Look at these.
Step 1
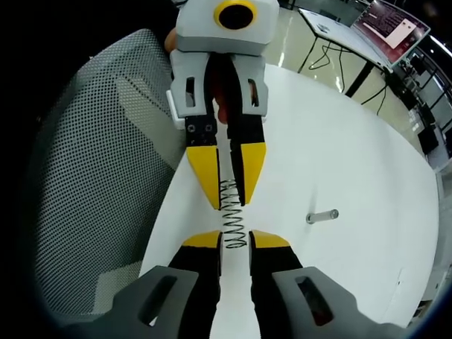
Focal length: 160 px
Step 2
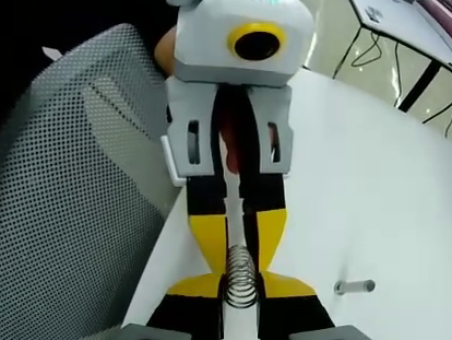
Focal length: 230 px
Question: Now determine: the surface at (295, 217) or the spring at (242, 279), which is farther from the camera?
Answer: The surface at (295, 217).

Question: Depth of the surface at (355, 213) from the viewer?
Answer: 0.253 m.

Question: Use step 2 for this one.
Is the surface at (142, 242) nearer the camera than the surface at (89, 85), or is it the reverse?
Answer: The surface at (89, 85).

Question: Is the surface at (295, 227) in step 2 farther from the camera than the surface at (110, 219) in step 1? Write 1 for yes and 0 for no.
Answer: 1

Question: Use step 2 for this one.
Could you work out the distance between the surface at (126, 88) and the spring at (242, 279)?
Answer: 0.182 m.

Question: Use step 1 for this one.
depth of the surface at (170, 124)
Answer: 0.222 m.

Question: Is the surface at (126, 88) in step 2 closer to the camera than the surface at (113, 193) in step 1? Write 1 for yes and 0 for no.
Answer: 0

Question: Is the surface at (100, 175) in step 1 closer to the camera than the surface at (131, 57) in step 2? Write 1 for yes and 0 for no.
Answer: 1

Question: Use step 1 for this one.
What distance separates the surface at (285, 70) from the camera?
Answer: 0.326 m.

